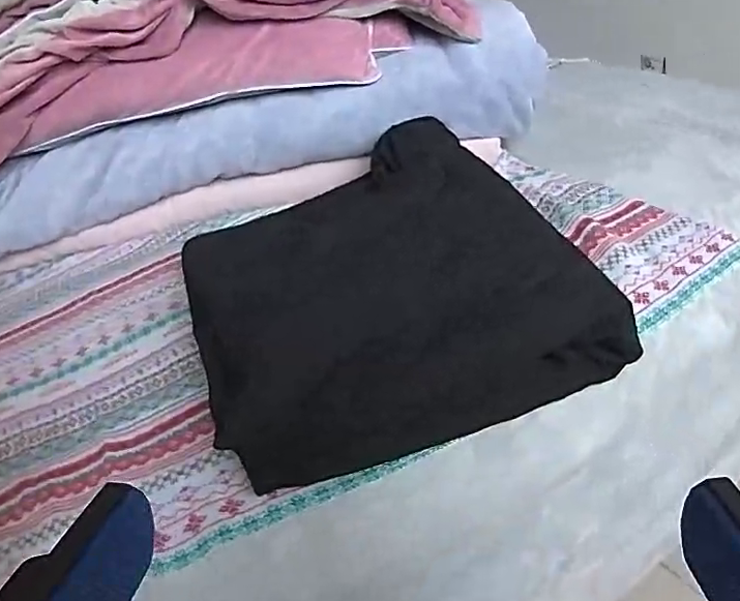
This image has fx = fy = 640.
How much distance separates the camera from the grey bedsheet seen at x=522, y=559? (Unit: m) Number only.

0.489

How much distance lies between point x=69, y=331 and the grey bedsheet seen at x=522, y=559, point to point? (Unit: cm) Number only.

56.9

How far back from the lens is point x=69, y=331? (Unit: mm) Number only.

718

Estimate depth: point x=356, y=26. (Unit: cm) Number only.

79.9

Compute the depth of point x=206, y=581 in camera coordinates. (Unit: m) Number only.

0.401

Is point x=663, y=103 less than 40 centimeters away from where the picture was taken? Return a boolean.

False

